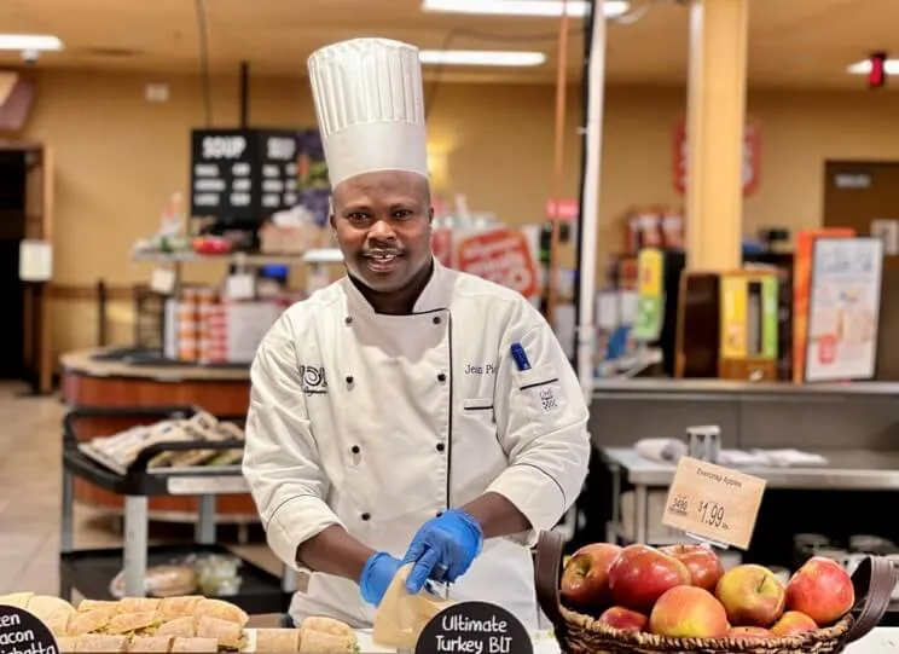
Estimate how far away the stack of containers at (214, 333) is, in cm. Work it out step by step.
Opposite edges: (213, 304), (213, 363)
True size ~ 32.7 cm
Size in pixels = 363 - 304 = 59 px
Focal length ~ 1210 px
Depth = focal length * true size / size in pixels = 1210 * 32.7 / 59 = 670.6 cm
